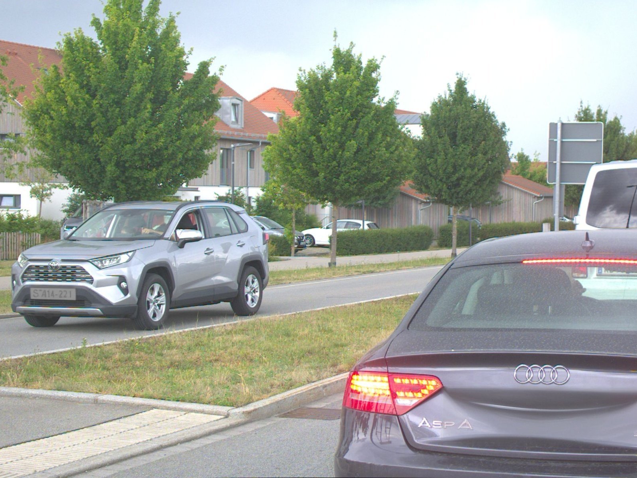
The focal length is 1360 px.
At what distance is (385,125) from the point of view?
40961 mm

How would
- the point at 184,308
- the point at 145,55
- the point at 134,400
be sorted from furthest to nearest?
the point at 145,55 → the point at 184,308 → the point at 134,400

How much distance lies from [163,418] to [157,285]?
7.21 meters

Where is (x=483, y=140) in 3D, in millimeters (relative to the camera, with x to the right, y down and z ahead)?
(6327, -3774, 52369)

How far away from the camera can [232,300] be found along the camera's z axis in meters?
19.1

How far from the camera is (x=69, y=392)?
10.7 metres

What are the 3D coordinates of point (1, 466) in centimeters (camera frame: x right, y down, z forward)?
(-186, 133, 801)

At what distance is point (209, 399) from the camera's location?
33.7 ft

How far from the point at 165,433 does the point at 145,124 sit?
68.4ft

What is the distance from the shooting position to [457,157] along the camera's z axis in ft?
171

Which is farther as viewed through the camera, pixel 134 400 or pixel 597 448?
pixel 134 400

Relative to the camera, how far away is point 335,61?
4165 centimetres

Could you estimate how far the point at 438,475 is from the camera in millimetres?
4621

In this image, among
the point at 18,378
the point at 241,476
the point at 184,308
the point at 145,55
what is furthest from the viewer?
the point at 145,55

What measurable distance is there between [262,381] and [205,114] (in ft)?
65.5

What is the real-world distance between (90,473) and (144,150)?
72.6ft

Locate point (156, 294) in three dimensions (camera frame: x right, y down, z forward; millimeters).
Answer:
(-2008, 685, 16918)

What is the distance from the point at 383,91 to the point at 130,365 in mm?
29635

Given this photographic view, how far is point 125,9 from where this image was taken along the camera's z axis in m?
30.8

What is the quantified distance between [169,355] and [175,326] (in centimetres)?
438

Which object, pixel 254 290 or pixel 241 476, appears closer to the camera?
pixel 241 476

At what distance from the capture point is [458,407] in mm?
4841

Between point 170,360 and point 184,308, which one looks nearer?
point 170,360
